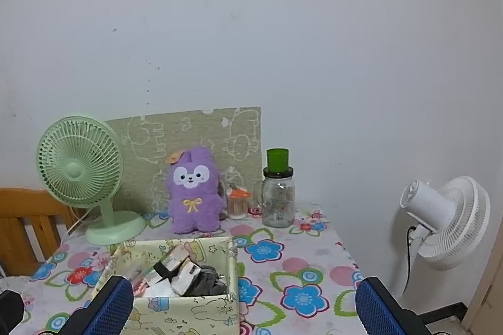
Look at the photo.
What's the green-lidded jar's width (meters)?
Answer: 0.079m.
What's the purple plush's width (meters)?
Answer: 0.122m.
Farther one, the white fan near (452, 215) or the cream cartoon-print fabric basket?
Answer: The white fan.
